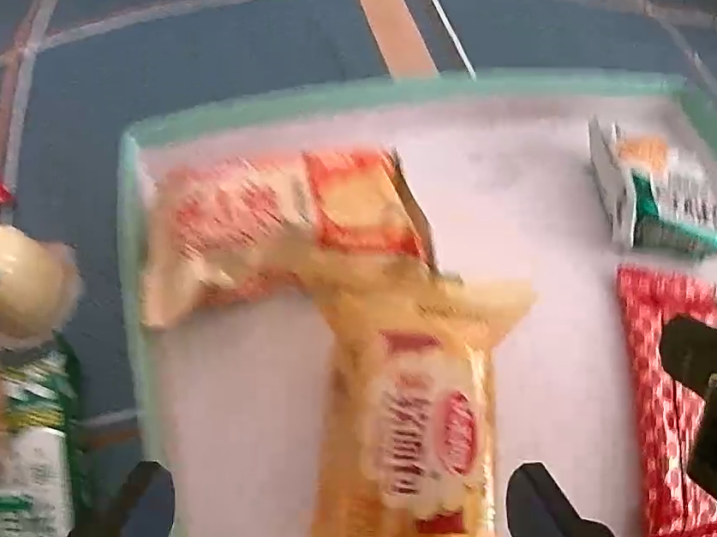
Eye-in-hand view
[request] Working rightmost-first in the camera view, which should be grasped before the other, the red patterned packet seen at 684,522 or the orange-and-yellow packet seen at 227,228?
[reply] the red patterned packet
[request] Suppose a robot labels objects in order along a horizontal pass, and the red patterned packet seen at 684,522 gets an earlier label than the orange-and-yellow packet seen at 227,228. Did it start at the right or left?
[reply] right
